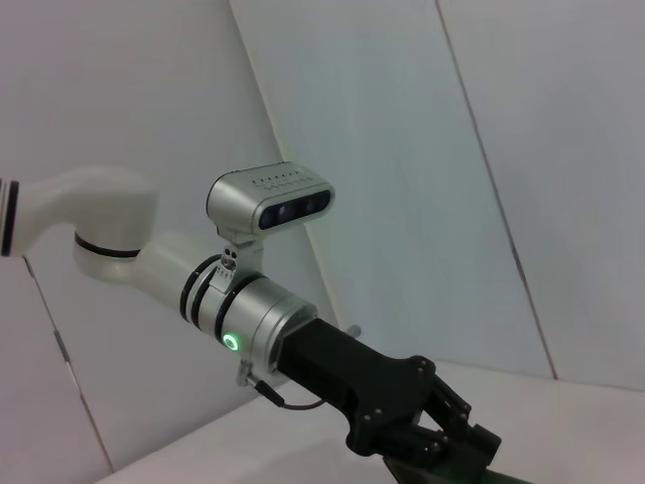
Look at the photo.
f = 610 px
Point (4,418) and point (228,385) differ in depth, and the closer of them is point (4,418).
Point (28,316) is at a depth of 0.781m.
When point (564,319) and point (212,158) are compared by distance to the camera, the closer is point (564,319).
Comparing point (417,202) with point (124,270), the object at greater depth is point (417,202).
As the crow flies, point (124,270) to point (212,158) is 0.453m.
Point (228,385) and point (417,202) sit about 0.399m from each other.
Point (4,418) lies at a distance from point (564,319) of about 0.677m.
